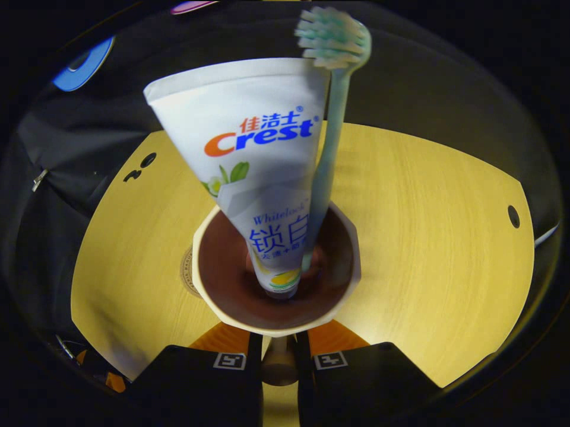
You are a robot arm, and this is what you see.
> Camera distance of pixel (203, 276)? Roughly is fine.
approximately 3 inches
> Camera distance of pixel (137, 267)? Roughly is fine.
approximately 10 inches
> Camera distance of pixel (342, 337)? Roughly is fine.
approximately 3 inches
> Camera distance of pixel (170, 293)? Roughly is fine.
approximately 9 inches
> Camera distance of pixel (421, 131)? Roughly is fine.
approximately 10 inches
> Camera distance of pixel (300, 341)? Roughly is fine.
approximately 3 inches
